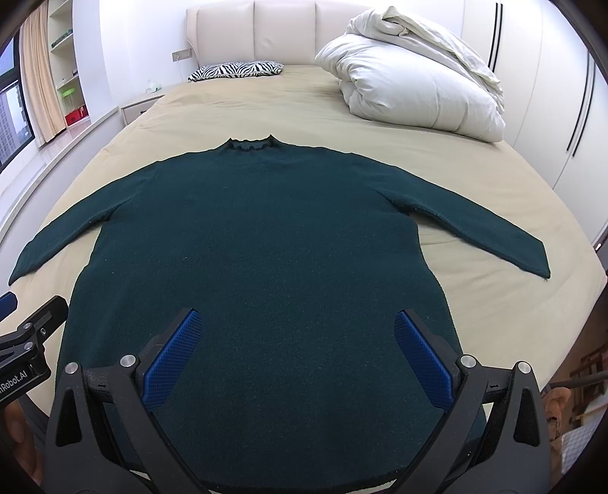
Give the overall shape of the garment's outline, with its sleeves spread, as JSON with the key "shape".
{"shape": "T-shaped"}
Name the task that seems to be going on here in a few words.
Folding a shirt on a bed
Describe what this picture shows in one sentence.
A dark green long-sleeved top lies spread out on a bed with a beige sheet, with a bundled white duvet and a zebra-print pillow near the headboard and black gripper jaws with blue pads in the foreground.
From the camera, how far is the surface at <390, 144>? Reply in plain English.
55.6 centimeters, roughly.
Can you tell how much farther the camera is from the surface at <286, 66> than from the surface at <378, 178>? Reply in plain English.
My estimate is 99.4 centimeters.
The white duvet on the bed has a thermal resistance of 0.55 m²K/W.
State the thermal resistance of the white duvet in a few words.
0.55 m²K/W
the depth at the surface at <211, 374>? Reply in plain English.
About 20.0 centimeters from the camera.
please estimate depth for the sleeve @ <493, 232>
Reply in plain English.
35.2 centimeters.
